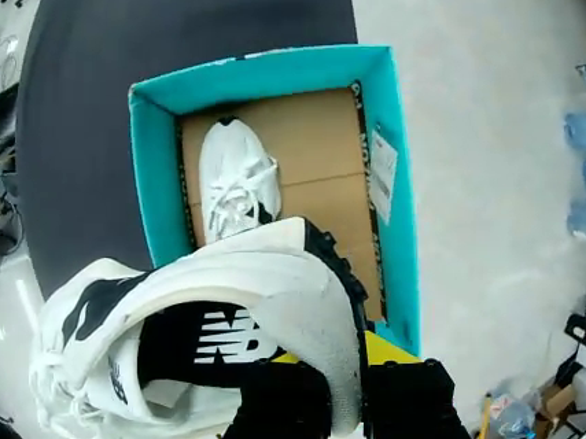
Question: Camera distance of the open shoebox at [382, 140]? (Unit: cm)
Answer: 33.4 cm.

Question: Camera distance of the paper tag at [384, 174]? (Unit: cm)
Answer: 34.4 cm.

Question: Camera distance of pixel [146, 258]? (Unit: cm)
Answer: 43.7 cm.

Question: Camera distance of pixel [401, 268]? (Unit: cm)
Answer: 34.5 cm.

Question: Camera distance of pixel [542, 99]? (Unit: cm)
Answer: 120.7 cm.

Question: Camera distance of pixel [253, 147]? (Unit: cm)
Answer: 36.6 cm.

